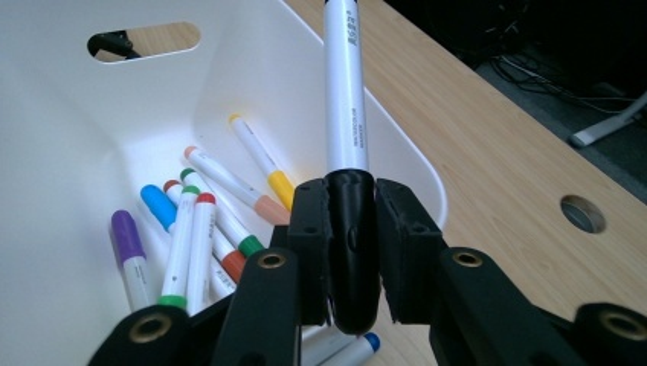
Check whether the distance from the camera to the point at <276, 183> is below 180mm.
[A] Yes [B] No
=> B
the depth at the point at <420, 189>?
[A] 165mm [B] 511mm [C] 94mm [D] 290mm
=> A
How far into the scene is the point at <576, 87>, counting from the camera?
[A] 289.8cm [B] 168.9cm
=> B
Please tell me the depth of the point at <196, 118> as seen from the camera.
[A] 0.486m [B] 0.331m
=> B
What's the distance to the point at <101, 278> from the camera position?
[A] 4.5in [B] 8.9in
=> B
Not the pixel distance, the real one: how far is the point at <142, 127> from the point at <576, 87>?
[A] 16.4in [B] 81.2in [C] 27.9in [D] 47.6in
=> B
